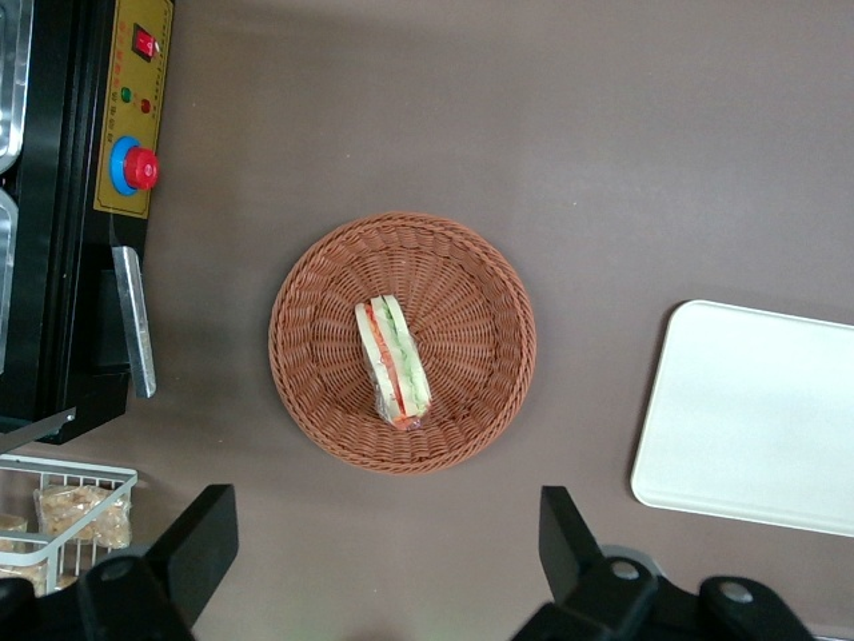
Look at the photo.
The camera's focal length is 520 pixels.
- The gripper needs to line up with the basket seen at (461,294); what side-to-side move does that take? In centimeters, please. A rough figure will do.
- Right by 5 cm
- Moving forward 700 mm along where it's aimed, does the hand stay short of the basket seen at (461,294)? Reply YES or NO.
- NO
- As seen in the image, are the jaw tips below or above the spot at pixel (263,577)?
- Above
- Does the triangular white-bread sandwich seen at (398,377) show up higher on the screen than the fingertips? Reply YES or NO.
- YES
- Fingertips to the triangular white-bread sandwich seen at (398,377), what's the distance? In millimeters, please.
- Approx. 361 mm
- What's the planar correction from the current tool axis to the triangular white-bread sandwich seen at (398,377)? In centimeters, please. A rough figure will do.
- Left by 2 cm; down by 6 cm
